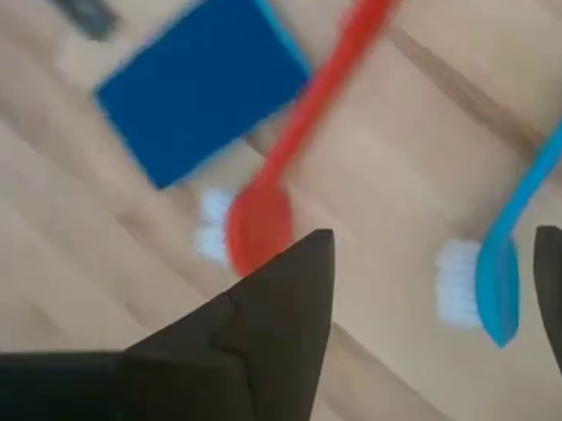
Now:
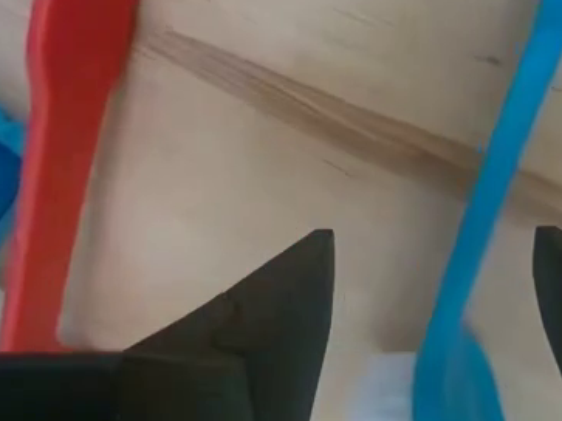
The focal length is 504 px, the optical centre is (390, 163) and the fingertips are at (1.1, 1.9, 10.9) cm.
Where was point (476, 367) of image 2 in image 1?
[510, 263]
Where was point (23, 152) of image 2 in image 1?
[312, 76]
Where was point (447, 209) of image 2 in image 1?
[519, 167]
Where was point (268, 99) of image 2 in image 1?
[446, 85]
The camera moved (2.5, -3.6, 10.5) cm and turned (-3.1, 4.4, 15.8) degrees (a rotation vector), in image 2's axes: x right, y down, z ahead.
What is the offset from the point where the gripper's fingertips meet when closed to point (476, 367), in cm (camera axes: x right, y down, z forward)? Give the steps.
Same point in image 1: (510, 263)
Lens distortion: small
Without the rotation = (510, 263) rotated by (3.1, -4.4, -15.8) degrees = (488, 204)
Shift in y = 204 - 367 = -163 px
Pixels from centre = 204 - 163 = 41 px
Depth = (focal length * move down - pixels from centre * move ahead) / shift = (504 * (-3.6) - 41 * 10.5) / (-163) = (-1814.4 - 430.5) / (-163) = -2244.9 / (-163) = 13.8 cm
Right of the camera = (x - centre x) * depth / focal length = (476 - 390) * 13.8 / 504 = 2.4 cm
Down from the camera = (y - centre y) * depth / focal length = (367 - 163) * 13.8 / 504 = 5.6 cm
From the fingertips = (right, down, depth) - fingertips = (2.4, 5.6, 13.8) - (1.1, 1.9, 10.9) = (1.3, 3.7, 2.9) cm
Between the fingers? no
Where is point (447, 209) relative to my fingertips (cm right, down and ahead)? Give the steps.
Same point in image 1: (519, 167)
Lens distortion: small
Without the rotation = (519, 167) rotated by (3.1, -4.4, -15.8) degrees = (472, 111)
Shift in y = 111 - 209 = -98 px
Pixels from centre = 111 - 163 = -52 px
Depth = (focal length * move down - pixels from centre * move ahead) / shift = (504 * (-3.6) - (-52) * 10.5) / (-98) = (-1814.4 - (-546)) / (-98) = -1268.4 / (-98) = 12.9 cm
Right of the camera = (x - centre x) * depth / focal length = (447 - 390) * 12.9 / 504 = 1.5 cm
Down from the camera = (y - centre y) * depth / focal length = (209 - 163) * 12.9 / 504 = 1.2 cm
From the fingertips = (right, down, depth) - fingertips = (1.5, 1.2, 12.9) - (1.1, 1.9, 10.9) = (0.4, -0.7, 2.0) cm
Between the fingers? no
